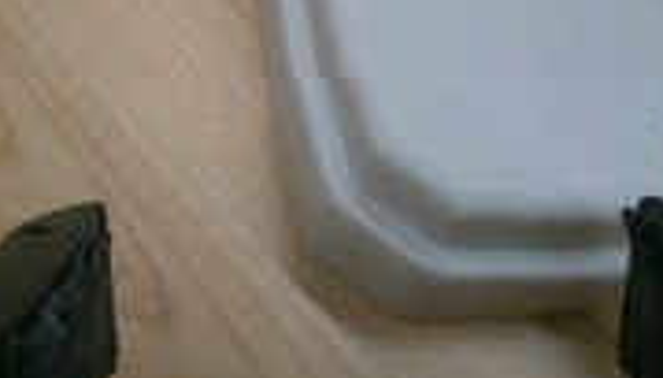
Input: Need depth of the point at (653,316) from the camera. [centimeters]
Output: about 9.2 centimeters
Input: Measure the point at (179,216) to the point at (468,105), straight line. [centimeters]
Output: about 5.4 centimeters
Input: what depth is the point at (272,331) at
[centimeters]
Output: about 13.9 centimeters
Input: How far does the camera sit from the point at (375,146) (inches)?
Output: about 4.8 inches
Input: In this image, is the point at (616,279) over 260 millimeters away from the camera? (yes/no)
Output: no
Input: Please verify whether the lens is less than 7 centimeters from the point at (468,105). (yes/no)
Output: no
